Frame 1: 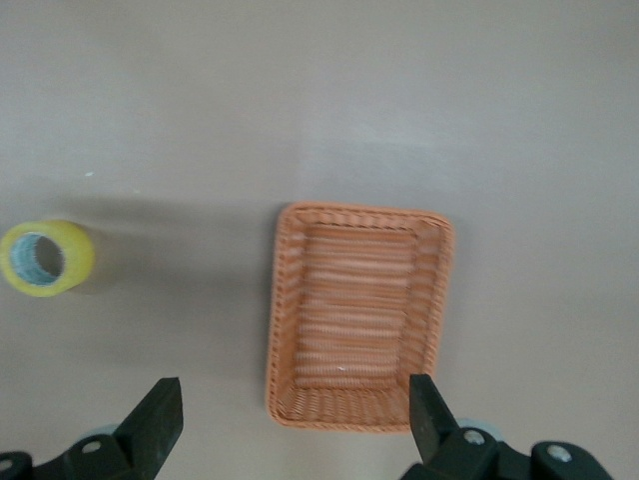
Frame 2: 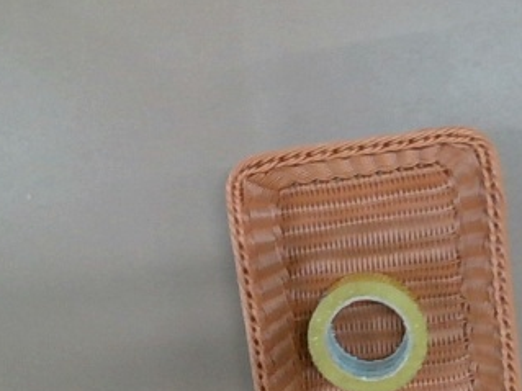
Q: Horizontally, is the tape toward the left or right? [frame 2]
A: Right.
